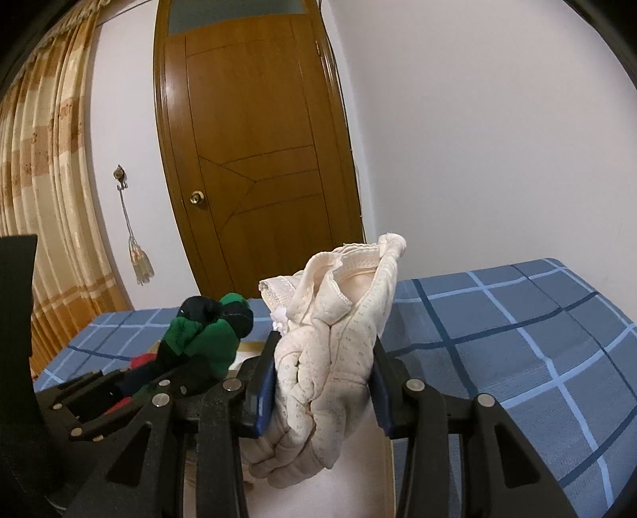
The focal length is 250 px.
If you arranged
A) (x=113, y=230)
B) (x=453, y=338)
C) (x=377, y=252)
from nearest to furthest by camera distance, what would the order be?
1. (x=377, y=252)
2. (x=453, y=338)
3. (x=113, y=230)

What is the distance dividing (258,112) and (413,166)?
0.715 meters

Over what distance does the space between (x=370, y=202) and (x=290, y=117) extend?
58.4 centimetres

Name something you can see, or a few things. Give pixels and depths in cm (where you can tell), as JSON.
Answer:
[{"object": "green garment", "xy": [211, 331], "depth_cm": 15.7}, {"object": "gold curtain", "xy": [44, 199]}]

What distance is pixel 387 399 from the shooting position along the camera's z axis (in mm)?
72

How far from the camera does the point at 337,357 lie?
0.093m

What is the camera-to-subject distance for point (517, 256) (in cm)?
47.7

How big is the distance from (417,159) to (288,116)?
0.620 meters

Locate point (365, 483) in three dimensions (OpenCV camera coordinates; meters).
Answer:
(0.032, 0.153, 0.130)

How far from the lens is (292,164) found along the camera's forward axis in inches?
41.21

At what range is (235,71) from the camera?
79.1 centimetres

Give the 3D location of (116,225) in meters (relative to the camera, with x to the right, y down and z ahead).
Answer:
(-1.003, -0.244, 0.871)

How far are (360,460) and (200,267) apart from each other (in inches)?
44.88

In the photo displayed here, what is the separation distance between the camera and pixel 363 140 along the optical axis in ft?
3.462

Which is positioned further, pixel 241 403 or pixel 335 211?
pixel 335 211

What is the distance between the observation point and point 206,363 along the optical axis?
145 mm

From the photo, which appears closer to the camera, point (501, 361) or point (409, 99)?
point (501, 361)

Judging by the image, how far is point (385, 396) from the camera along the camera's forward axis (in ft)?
0.240
